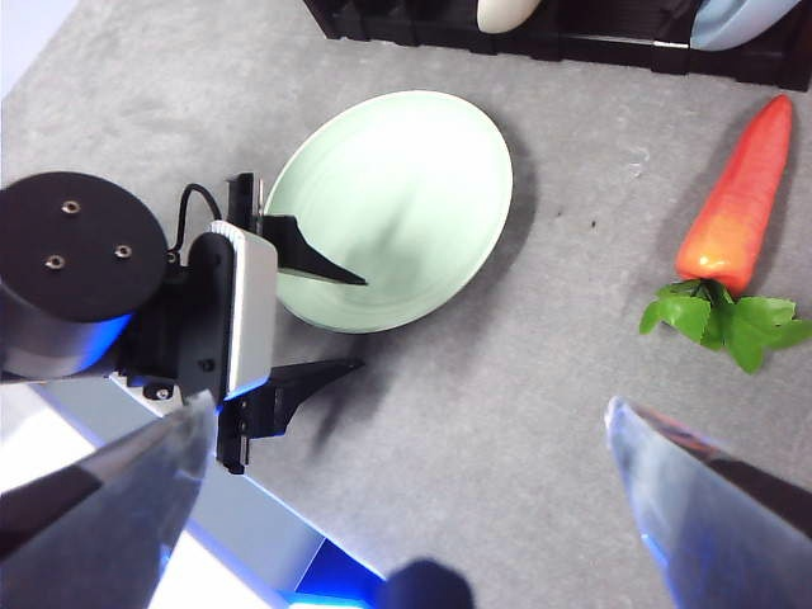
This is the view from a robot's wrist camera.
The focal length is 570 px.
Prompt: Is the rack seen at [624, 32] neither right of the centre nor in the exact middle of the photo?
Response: No.

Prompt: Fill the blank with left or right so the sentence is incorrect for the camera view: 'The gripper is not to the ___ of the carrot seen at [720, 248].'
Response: Left.

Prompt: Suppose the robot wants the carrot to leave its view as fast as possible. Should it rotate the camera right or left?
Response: Left.

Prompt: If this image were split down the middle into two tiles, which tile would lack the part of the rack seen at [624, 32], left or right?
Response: Left.

